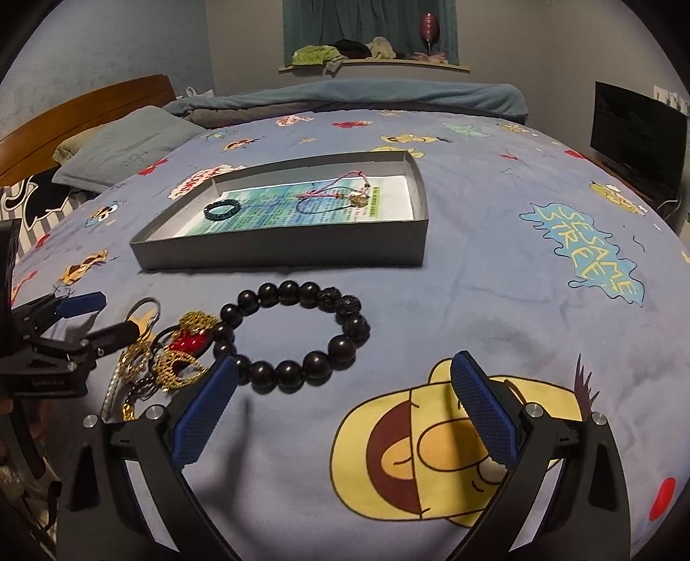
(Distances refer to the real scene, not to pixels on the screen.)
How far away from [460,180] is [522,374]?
0.271m

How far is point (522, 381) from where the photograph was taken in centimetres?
10.8

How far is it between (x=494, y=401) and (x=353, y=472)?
70 millimetres

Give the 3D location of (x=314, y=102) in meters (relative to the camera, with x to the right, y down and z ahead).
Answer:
(-0.122, -0.803, 0.984)

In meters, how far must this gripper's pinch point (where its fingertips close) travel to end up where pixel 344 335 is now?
0.012

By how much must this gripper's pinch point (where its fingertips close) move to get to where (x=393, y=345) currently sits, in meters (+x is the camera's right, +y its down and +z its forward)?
(0.026, -0.003, 0.009)

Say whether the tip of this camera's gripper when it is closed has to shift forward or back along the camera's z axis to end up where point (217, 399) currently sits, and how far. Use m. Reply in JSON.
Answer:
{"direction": "back", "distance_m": 0.044}

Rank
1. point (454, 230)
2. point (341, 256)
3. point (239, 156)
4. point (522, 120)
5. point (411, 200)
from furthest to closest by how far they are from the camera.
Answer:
point (522, 120) > point (239, 156) > point (411, 200) > point (454, 230) > point (341, 256)

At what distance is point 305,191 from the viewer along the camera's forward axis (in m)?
0.316

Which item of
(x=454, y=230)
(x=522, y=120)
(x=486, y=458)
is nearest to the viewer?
(x=486, y=458)

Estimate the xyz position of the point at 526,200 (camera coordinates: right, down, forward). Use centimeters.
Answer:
(22.5, -10.0, 25.5)

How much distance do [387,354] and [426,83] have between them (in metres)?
1.250

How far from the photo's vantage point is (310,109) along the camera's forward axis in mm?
1000

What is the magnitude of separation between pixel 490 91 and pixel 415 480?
4.378 feet

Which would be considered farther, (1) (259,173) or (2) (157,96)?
(2) (157,96)

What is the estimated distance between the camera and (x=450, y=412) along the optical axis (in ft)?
0.358

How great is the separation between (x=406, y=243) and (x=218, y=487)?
0.183m

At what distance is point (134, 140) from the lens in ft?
2.282

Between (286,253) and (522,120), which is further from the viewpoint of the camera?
(522,120)

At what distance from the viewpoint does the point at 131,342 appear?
0.460 ft

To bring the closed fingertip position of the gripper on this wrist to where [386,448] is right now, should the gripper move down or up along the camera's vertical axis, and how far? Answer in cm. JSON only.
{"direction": "down", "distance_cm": 3.9}

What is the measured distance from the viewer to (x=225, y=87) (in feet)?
5.859

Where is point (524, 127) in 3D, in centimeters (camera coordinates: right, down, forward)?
(71.3, -60.6, 72.1)

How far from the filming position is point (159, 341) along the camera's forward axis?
6.36 inches

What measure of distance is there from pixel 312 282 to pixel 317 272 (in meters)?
0.023

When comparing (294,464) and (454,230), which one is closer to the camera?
(294,464)

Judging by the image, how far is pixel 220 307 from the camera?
17.7cm
